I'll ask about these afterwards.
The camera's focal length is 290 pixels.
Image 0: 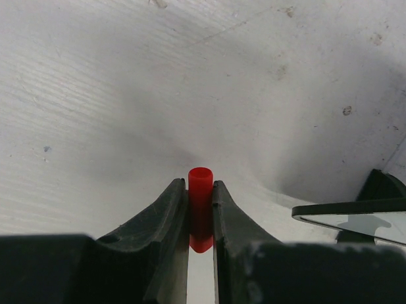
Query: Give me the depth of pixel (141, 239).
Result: Estimated at 73 millimeters.
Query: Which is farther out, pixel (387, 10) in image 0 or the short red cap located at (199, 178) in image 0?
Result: Pixel (387, 10) in image 0, it's more distant.
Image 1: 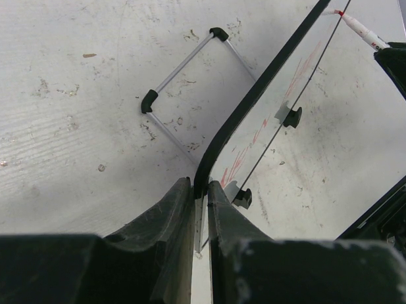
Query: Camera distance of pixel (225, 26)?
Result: About 370 millimeters from the camera.
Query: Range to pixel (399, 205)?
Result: Its depth is about 544 millimeters.
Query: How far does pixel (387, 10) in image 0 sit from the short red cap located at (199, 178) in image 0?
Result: Roughly 154 millimeters in a straight line.
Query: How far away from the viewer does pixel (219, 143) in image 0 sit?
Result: The depth is 177 millimeters.
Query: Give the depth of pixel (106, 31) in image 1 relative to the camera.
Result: Estimated at 289 millimeters.
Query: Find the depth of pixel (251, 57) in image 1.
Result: 388 millimeters, roughly.
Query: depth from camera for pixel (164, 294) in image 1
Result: Close to 60 millimeters.
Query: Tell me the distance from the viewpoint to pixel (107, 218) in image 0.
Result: Close to 182 millimeters.
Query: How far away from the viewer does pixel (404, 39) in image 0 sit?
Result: That's 176 millimeters.
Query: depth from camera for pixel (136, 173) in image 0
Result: Roughly 174 millimeters.
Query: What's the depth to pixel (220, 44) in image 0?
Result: The camera is 154 millimeters from pixel (220, 44) in image 0.
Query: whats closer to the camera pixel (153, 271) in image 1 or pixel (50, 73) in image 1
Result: Pixel (153, 271) in image 1, I think.
